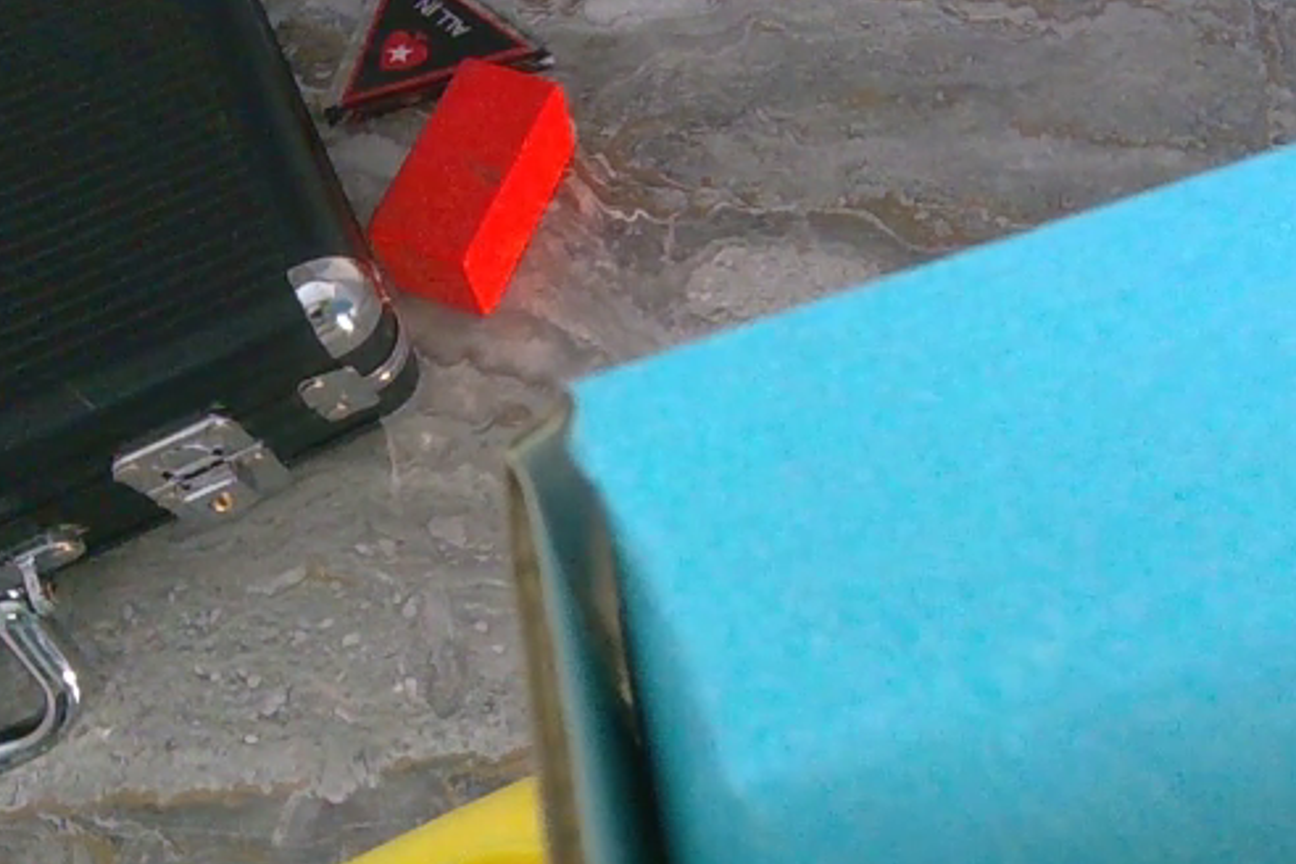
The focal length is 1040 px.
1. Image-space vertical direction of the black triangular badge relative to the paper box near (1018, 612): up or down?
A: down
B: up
B
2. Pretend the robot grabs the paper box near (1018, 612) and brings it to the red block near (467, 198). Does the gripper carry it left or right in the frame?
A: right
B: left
B
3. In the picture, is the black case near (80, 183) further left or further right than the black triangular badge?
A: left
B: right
A
